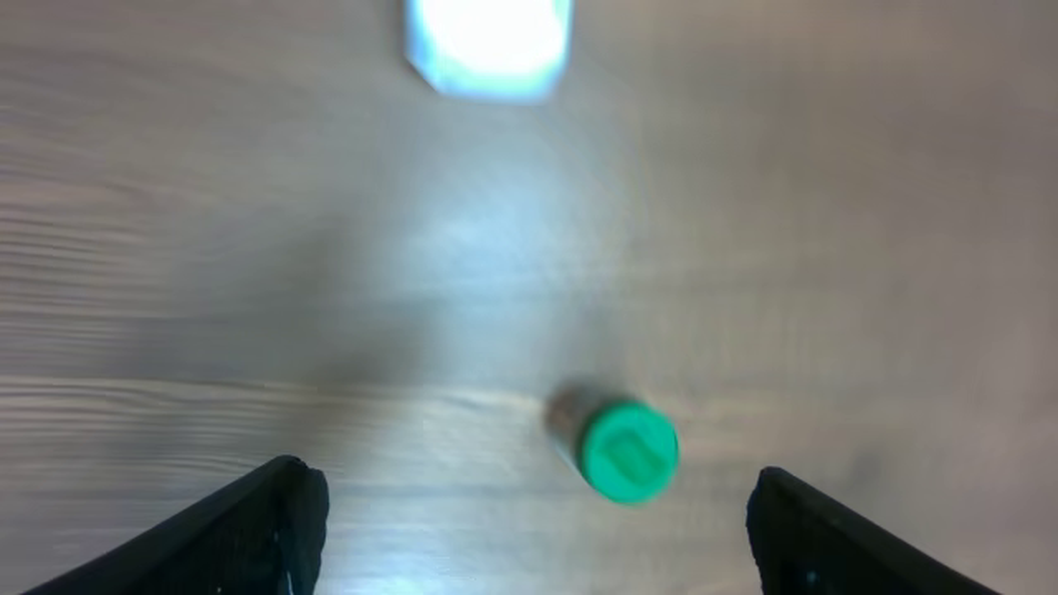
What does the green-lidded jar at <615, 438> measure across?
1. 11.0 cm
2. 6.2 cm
2

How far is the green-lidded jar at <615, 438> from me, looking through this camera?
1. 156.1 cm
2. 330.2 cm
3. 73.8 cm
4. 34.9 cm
4

